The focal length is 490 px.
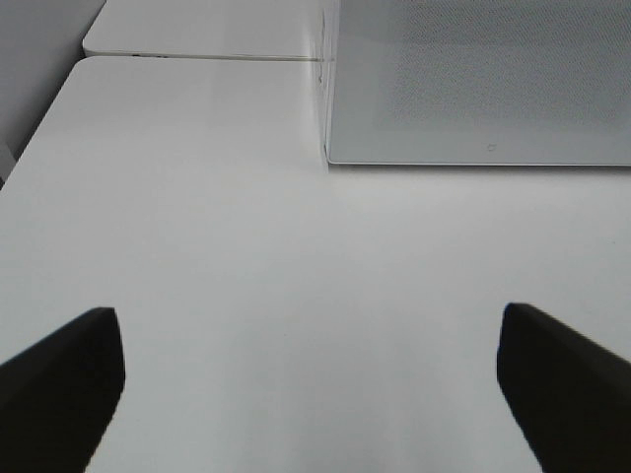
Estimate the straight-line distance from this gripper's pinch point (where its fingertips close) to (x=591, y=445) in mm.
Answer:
60

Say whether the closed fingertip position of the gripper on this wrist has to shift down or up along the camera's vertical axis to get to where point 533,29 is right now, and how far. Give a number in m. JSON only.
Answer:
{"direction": "up", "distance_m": 0.182}

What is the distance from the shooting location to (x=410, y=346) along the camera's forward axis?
0.380 meters

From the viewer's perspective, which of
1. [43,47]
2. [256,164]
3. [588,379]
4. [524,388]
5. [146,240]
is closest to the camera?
[588,379]

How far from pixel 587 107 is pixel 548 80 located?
2.10 inches

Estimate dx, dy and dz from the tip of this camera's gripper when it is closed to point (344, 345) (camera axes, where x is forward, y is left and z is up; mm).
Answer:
(260, -24, -70)

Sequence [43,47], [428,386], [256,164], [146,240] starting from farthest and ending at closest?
[43,47]
[256,164]
[146,240]
[428,386]

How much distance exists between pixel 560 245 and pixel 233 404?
0.315 metres

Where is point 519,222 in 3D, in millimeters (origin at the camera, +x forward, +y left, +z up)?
(464, -195, -7)

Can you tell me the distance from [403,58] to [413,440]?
0.970ft

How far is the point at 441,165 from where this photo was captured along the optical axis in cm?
51.1

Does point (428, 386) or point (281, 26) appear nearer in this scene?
point (428, 386)

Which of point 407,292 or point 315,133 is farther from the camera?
point 315,133

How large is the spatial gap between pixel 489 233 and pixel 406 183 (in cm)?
9.6

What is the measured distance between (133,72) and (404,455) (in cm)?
56.4

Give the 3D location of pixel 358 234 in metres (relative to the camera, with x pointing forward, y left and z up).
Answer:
(0.457, -0.042, -0.018)

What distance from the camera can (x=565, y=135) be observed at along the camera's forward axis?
18.74 inches

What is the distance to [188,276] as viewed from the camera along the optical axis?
426mm

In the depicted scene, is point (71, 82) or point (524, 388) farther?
point (71, 82)

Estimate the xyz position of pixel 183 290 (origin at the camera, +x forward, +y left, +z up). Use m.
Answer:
(0.416, 0.111, -0.064)

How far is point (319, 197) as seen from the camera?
49.1cm

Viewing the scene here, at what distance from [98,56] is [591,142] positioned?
623 millimetres

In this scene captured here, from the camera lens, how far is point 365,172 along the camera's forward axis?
513mm

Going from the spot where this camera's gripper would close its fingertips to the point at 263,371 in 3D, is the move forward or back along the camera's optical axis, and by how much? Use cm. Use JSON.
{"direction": "forward", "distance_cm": 24.6}

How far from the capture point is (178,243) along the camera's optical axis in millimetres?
451

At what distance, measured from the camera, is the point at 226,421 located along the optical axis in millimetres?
342

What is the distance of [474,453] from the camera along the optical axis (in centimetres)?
32.8
